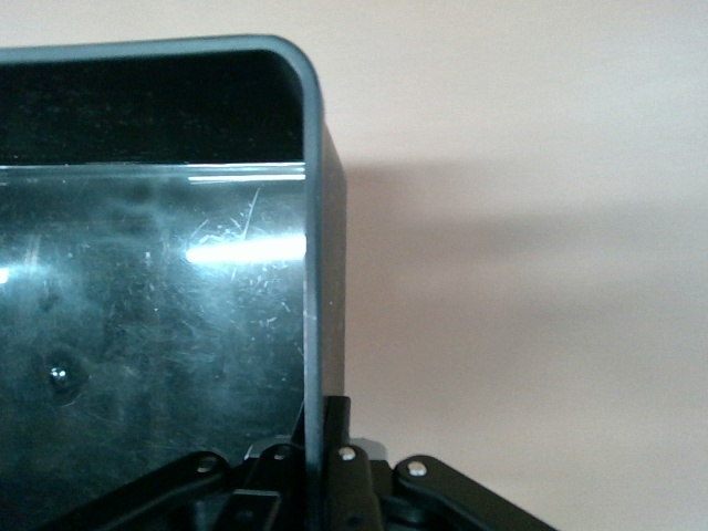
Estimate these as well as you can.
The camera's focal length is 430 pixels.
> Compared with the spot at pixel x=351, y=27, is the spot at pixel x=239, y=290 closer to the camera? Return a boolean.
true
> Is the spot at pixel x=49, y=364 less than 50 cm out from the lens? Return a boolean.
true
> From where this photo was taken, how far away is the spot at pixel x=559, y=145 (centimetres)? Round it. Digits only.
30
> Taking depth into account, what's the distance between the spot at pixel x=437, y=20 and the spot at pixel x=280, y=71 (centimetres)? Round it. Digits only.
22
